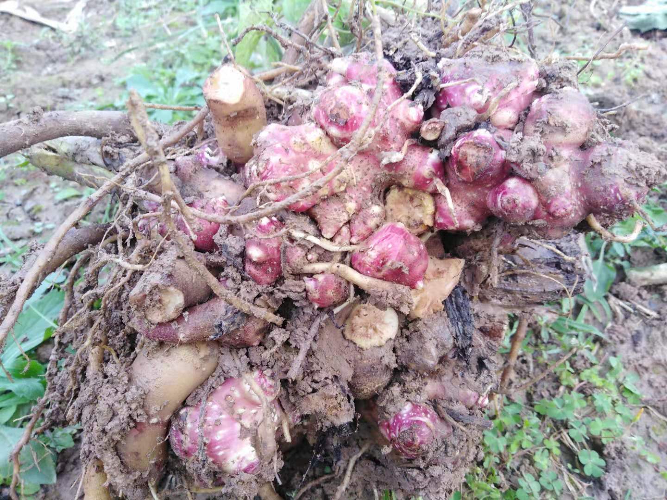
Prompt: What is the distance between the dried twig at x=609, y=54 and the root at x=170, y=224, measured point to point? Measure in centimetres.
Response: 27.2

Prompt: In terms of distance from the camera, does the root at x=170, y=224 exceed the dried twig at x=609, y=54?
Response: no

Prompt: What's the length of the vector from the pink tuber at x=229, y=425 to the tan tuber at x=163, y=398? Measure in centimetres.
Response: 4.0

Prompt: Give me the range from the camera to the pink tuber at x=229, y=425. Measure in centimetres.
Response: 29.4

Prompt: does the camera sit more than 80 centimetres from the spot at pixel x=657, y=321
Response: no

Prompt: how far away is the spot at pixel x=366, y=164 from the spot at pixel x=289, y=396
Measure in centimetres.
Response: 13.9

Prompt: Find out if the tan tuber at x=163, y=398 is farther than 40 centimetres from the camera
Response: no

Prompt: So how far away from us is the spot at pixel x=366, y=164 in this picture? Measure in centimetres.
Response: 30.0

